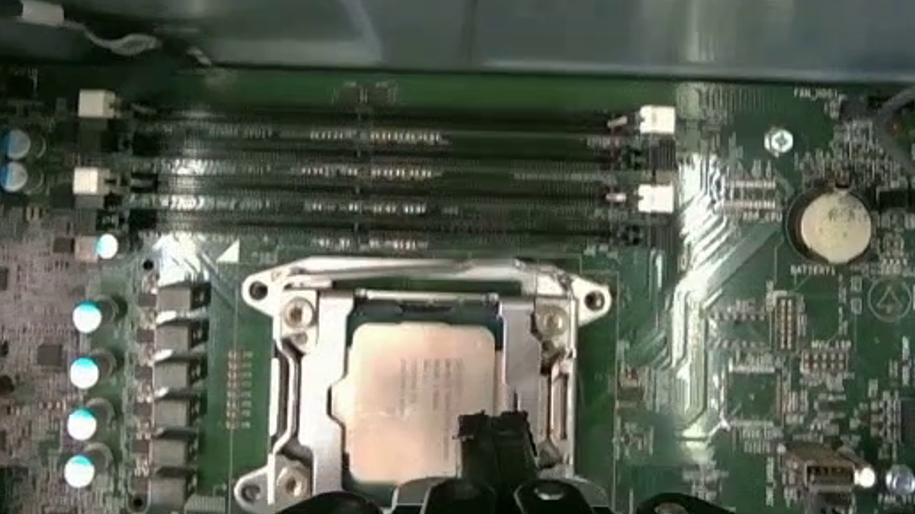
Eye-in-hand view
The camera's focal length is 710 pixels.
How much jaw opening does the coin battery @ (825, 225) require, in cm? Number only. 2.3
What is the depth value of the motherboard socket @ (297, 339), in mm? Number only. 194
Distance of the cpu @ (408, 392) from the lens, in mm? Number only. 188
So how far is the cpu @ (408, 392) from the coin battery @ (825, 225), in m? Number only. 0.123
